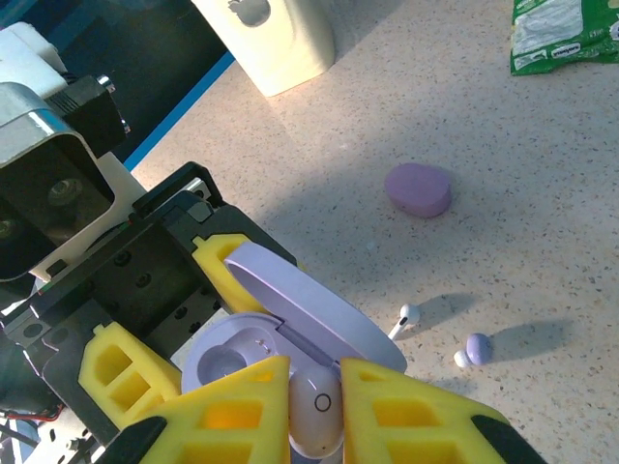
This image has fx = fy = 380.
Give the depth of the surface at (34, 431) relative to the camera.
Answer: Its depth is about 0.427 m.
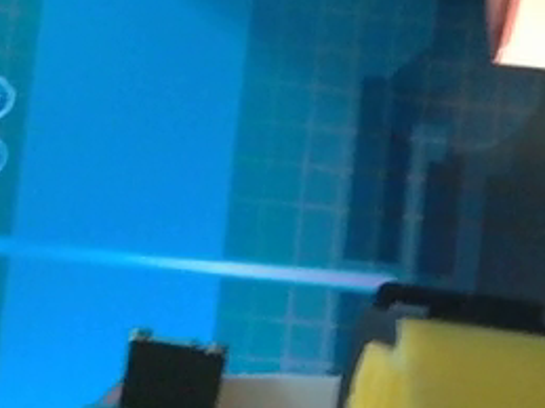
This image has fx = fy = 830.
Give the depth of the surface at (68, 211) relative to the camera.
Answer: Its depth is about 0.802 m.
